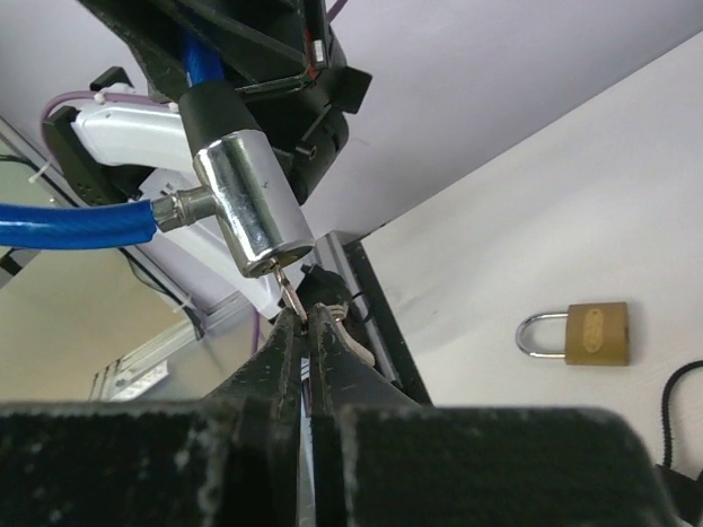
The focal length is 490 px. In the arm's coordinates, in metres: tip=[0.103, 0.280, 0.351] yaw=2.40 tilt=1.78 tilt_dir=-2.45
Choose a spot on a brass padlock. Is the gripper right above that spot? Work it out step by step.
Brass padlock: pixel (595, 341)
Where the gripper would land: below the image
Error right in the image ≈ 0.098 m
Error up in the image ≈ 0.205 m
Image right, in the arm's axes = (cos(yaw), sin(yaw)) = (cos(2.40), sin(2.40)) = (-0.737, 0.675)
Image up, in the arm's axes = (-sin(yaw), cos(yaw)) = (-0.675, -0.737)
Move = error right * image right + error up * image up = 0.098 * (-0.737, 0.675) + 0.205 * (-0.675, -0.737) = (-0.211, -0.085) m
Target = tip + move = (0.103, 0.280) + (-0.211, -0.085) = (-0.108, 0.195) m
Length of the move = sqrt((-0.211)^2 + (-0.085)^2) = 0.227 m
Lined up (within 0.02 m)? 0.227 >= 0.02, so no
